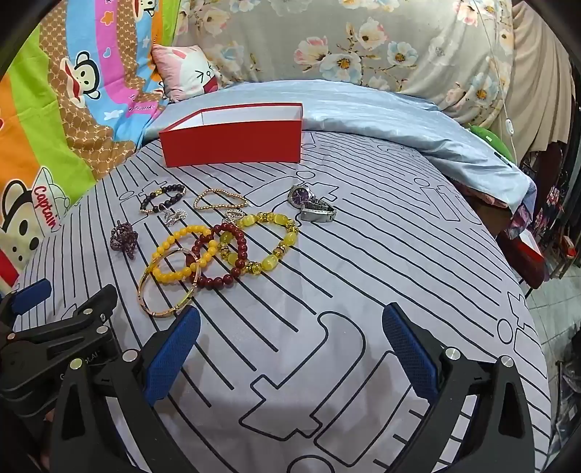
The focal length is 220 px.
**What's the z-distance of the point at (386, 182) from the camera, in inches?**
~11.1 inches

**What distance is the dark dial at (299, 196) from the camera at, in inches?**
~9.2 inches

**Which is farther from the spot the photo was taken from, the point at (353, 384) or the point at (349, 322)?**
the point at (349, 322)

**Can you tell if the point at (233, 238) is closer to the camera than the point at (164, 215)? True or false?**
true

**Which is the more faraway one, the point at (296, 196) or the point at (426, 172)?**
the point at (426, 172)

